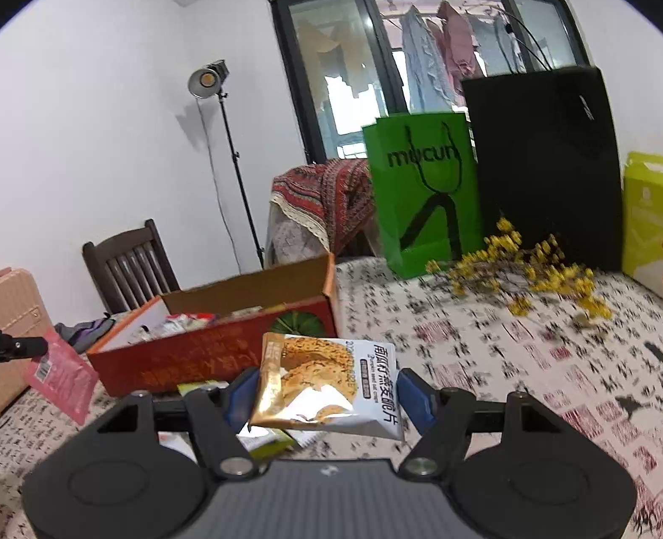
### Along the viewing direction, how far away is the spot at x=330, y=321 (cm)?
~29.1 cm

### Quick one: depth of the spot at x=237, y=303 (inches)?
~20.6 in

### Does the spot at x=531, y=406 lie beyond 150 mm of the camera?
no

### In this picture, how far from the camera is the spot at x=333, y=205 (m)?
~1.081 m

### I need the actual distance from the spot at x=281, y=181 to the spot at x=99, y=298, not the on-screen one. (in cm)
~81.2 cm

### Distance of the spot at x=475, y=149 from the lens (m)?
~0.456 m

